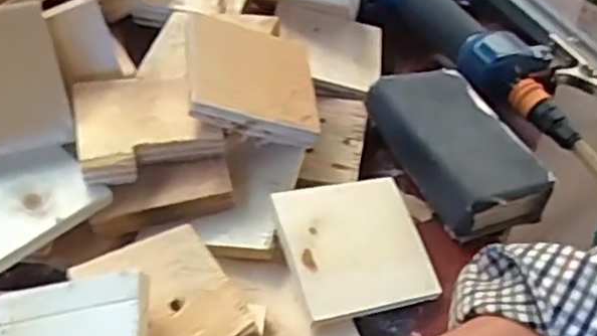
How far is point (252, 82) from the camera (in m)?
0.48
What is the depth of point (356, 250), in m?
0.45
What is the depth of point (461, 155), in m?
0.49
